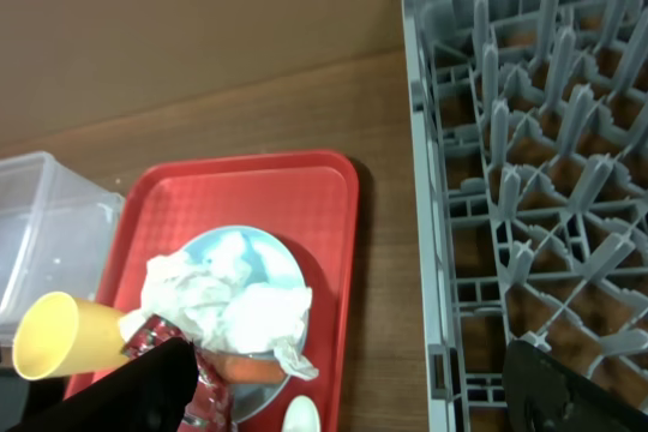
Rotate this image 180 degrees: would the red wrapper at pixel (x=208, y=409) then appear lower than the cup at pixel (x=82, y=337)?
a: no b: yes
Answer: a
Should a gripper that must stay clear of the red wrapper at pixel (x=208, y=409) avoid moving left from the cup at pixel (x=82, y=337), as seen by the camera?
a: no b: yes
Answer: a
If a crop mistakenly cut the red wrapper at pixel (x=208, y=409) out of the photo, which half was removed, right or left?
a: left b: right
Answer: a
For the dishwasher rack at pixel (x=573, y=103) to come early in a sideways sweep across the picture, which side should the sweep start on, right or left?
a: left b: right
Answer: b
